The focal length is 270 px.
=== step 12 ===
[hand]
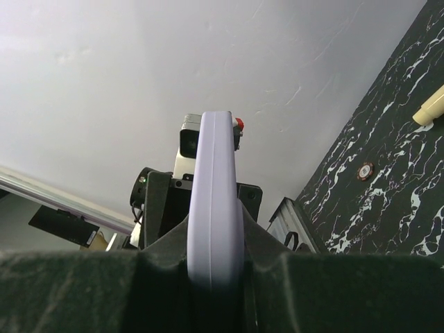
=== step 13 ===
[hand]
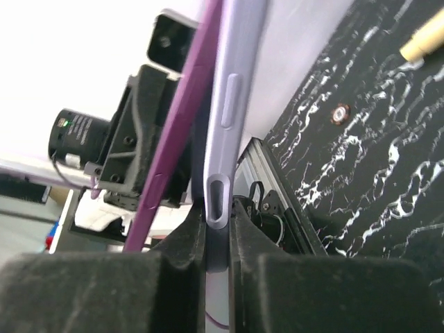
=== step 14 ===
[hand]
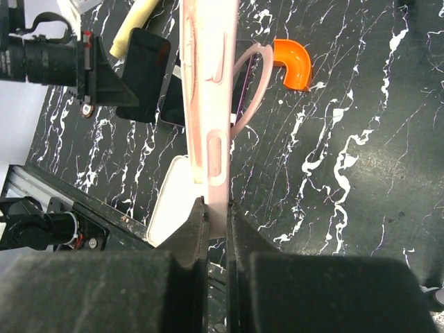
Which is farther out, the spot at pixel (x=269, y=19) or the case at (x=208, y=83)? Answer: the spot at pixel (x=269, y=19)
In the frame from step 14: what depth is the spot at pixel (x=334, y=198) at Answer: about 34.0 cm
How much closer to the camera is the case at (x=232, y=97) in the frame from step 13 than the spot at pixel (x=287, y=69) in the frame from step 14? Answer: 28.1 cm
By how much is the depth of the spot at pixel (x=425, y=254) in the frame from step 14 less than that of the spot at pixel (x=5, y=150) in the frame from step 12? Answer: 47.8 cm
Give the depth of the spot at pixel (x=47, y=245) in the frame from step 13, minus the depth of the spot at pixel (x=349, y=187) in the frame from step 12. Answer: 169.6 cm
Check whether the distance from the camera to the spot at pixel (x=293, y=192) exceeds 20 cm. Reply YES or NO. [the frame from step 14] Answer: YES
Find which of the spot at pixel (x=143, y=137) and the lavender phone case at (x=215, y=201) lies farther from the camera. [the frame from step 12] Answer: the spot at pixel (x=143, y=137)
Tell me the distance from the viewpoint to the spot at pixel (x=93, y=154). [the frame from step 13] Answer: about 26.2 cm
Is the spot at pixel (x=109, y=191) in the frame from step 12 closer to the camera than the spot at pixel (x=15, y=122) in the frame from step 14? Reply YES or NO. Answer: NO
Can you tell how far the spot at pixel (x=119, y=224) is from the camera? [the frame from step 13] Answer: about 52.3 cm
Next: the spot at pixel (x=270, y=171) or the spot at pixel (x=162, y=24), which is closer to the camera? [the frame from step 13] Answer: the spot at pixel (x=162, y=24)
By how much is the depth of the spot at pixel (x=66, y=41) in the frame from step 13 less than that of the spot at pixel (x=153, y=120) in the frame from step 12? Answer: 17.7 cm
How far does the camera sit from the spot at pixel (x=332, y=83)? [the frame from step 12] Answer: about 70.1 cm
